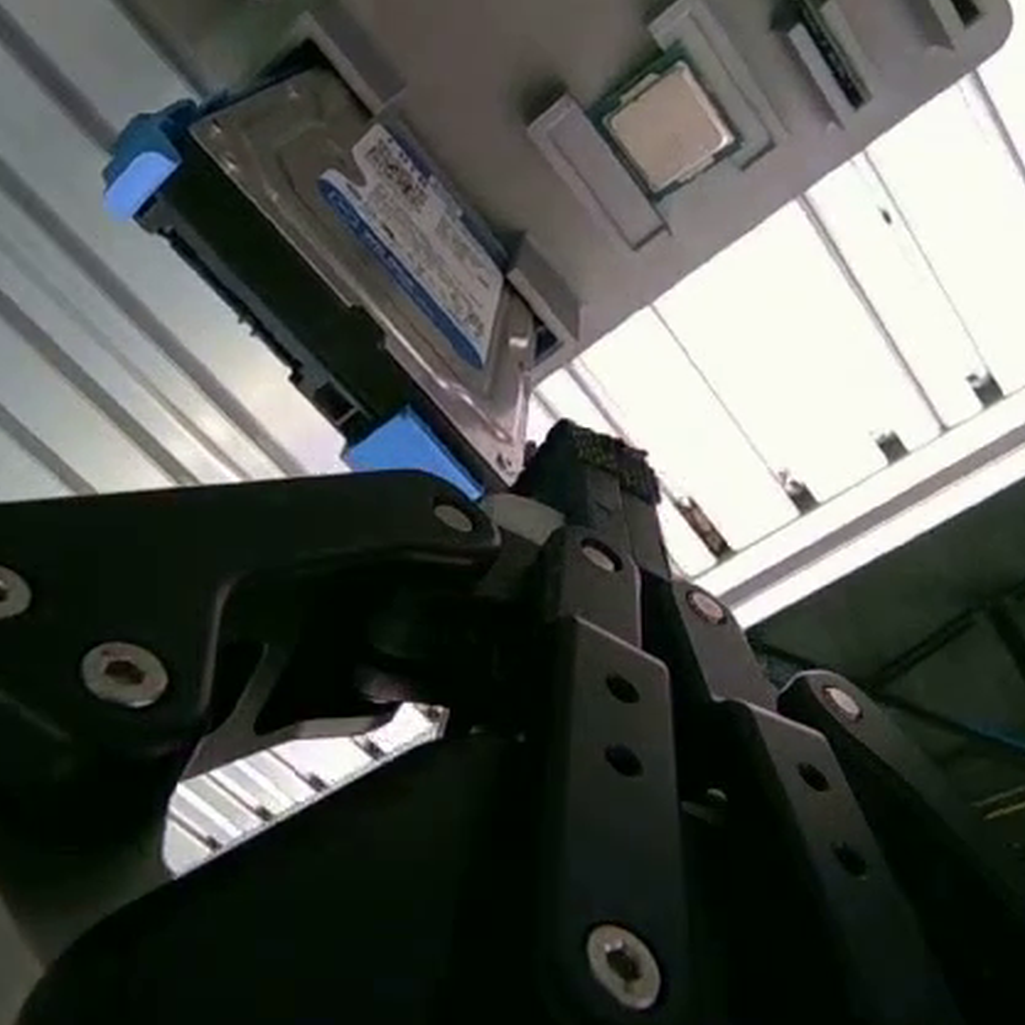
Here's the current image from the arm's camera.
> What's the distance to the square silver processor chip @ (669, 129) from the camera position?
311 mm.
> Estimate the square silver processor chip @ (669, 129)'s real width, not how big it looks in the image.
31 mm.
